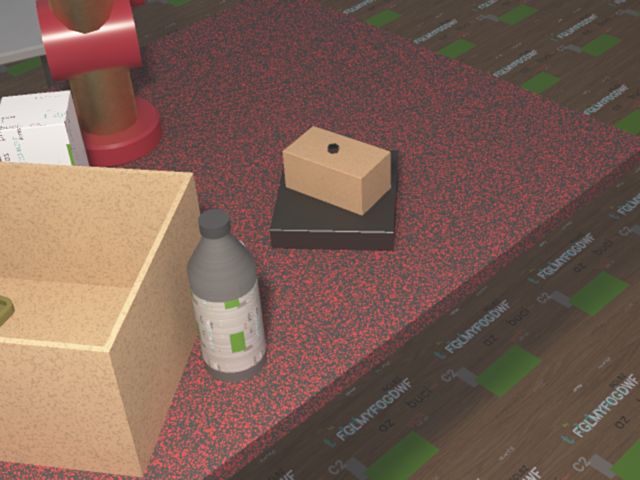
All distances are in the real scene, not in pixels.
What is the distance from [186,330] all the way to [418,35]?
2.416m

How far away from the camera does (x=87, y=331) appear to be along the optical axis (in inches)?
42.20

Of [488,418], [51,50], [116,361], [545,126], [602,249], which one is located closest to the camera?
[116,361]

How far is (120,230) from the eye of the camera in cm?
106.9

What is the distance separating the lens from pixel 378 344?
3.404 ft

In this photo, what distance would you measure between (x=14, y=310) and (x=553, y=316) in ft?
4.587

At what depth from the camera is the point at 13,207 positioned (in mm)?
1075

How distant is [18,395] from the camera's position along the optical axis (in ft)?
2.855

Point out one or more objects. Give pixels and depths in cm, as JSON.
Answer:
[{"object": "bottle", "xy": [226, 301], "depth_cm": 93.4}]

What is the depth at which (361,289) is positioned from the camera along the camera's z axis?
43.53 inches

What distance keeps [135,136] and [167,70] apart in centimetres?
24.5

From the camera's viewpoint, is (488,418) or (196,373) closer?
(196,373)

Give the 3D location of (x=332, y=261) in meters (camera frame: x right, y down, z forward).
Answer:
(0.015, 0.026, 1.146)

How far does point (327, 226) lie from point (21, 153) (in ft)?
1.176

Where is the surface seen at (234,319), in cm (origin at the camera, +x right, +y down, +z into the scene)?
(-8.4, 7.8, 95.0)

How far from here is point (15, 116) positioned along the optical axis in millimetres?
1075

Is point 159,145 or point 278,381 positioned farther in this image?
point 159,145

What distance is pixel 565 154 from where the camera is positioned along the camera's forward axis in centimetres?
129.1
